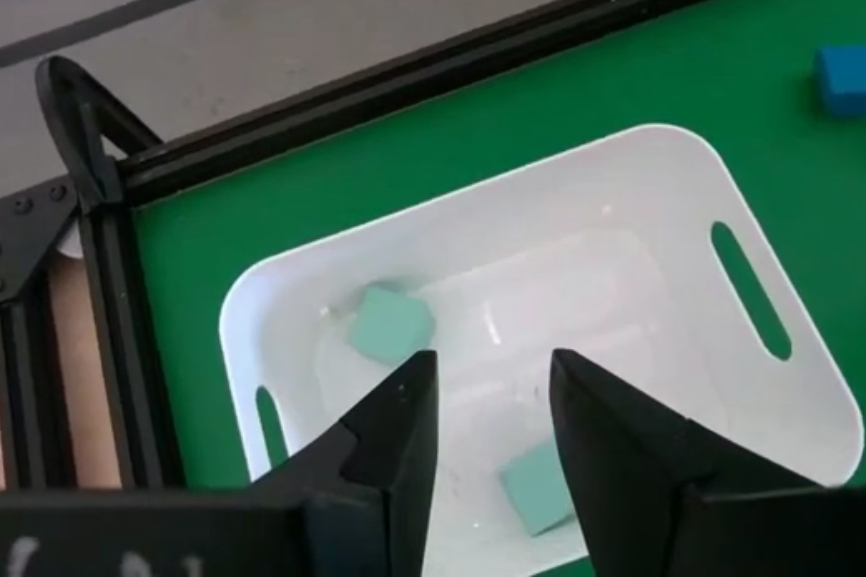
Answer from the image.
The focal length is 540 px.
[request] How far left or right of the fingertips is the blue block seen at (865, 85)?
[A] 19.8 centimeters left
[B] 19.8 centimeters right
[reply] B
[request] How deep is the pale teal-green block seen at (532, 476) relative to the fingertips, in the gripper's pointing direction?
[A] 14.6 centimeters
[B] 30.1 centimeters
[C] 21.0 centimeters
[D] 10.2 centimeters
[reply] D
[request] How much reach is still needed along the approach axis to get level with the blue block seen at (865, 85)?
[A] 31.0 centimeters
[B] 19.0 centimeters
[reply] B
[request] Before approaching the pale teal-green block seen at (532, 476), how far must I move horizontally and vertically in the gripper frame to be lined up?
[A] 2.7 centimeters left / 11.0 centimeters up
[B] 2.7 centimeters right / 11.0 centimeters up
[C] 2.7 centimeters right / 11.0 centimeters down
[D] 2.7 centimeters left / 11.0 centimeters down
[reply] C
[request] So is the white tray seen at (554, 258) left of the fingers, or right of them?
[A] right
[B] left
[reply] A
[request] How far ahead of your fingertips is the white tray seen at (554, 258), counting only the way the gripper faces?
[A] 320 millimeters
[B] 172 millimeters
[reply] B
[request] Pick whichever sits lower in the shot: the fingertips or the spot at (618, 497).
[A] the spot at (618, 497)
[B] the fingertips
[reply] A
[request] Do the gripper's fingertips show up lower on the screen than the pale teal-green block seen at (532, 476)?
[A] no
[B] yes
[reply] A
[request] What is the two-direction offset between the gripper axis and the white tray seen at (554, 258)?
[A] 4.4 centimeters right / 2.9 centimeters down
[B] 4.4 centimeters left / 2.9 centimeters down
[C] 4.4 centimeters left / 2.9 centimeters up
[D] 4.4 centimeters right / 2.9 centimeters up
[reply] A
